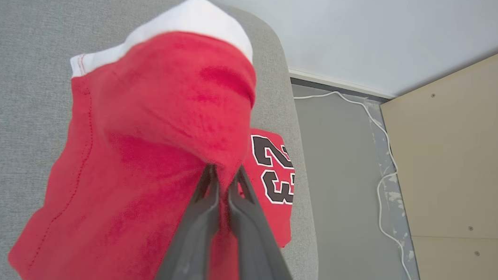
Measured point to point, the beige panel @ (462, 140) and the grey floor @ (340, 163) are 34.2 cm apart.
Out of the surface at (362, 86) and the surface at (5, 86), closest to the camera is the surface at (5, 86).
Of the two, the surface at (133, 157) and the beige panel @ (462, 140), the farther is the beige panel @ (462, 140).
Measured from the camera, the surface at (341, 266) is 67.5 cm away.
The surface at (453, 251) is at a depth of 69.9 cm.
The surface at (5, 86) and the surface at (453, 251) sit about 104.9 cm from each other.
The distance from the camera to the grey floor @ (340, 163) is 76.1 cm.
The camera sees the surface at (411, 168) at a depth of 81.3 cm.
